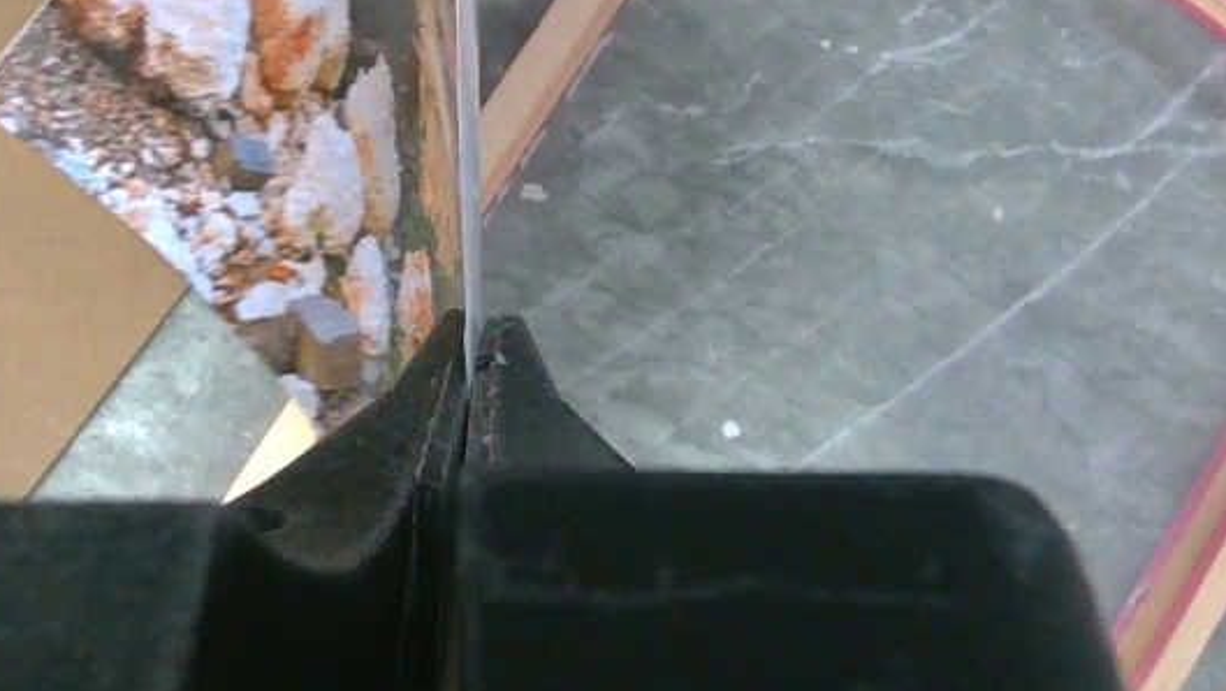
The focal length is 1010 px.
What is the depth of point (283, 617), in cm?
4.3
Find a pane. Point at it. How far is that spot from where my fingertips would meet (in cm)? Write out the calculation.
Where the fingertips would meet: pixel (484, 335), depth ≈ 14.9 cm
Pane: pixel (918, 219), depth ≈ 37.7 cm
Forward = object depth − fingertip depth = 37.7 − 14.9 = 22.8 cm
Right of the fingertips ≈ 15.4 cm
Down from the fingertips ≈ -1.5 cm
Distance = √(forward² + right² + down²) = √(22.8² + 15.4² + (-1.5)²) = 27.6 cm
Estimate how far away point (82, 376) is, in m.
0.332
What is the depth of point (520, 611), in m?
0.031
